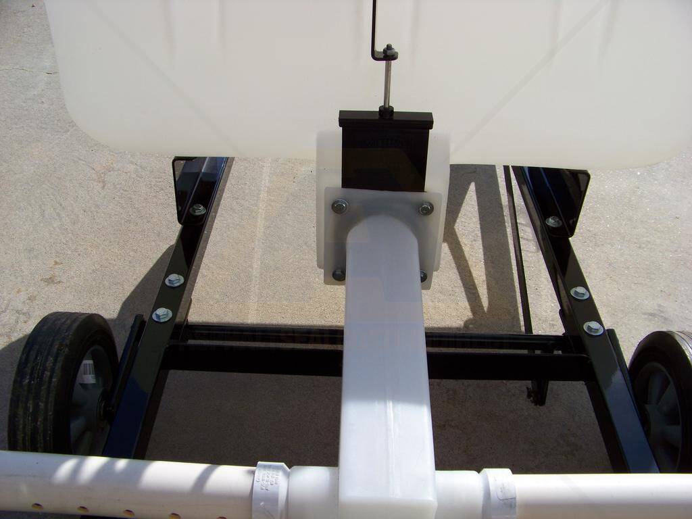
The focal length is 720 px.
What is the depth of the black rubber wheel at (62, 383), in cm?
104.9
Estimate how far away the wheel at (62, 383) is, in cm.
104.9
